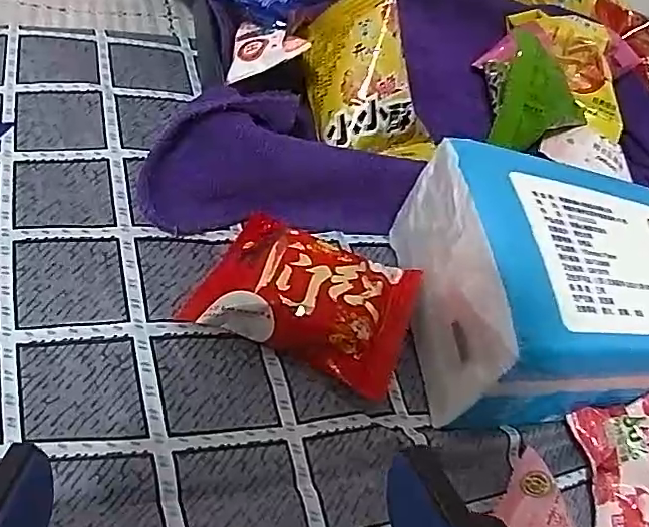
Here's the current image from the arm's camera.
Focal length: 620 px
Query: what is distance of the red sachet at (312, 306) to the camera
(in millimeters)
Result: Roughly 193 mm
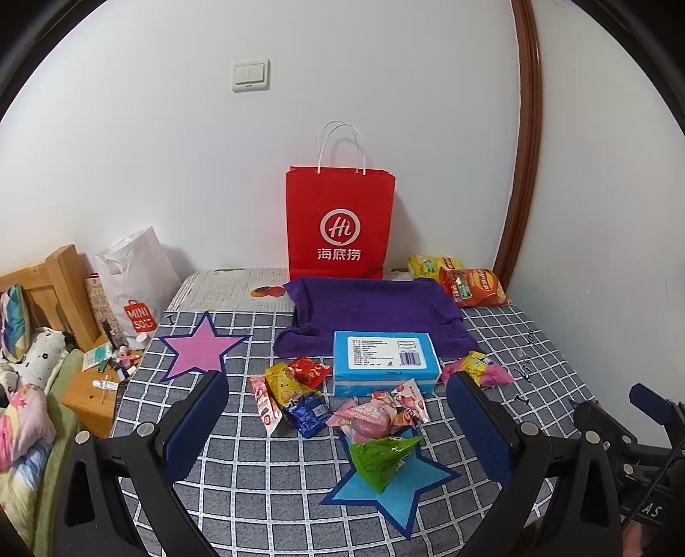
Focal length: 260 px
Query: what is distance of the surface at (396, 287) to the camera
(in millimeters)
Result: Roughly 604 mm
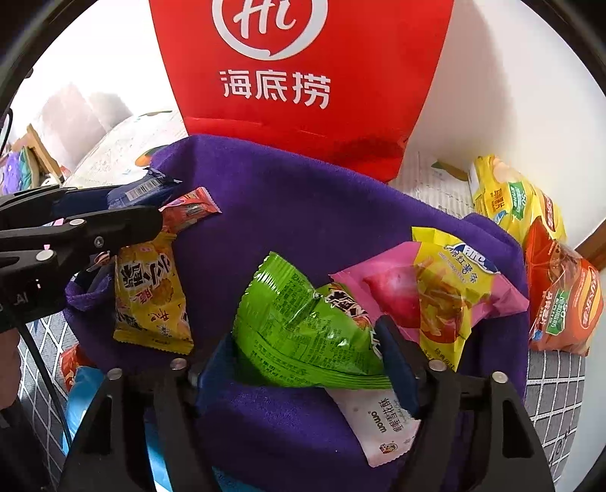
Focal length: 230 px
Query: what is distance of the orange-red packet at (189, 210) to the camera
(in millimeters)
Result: Roughly 169 mm
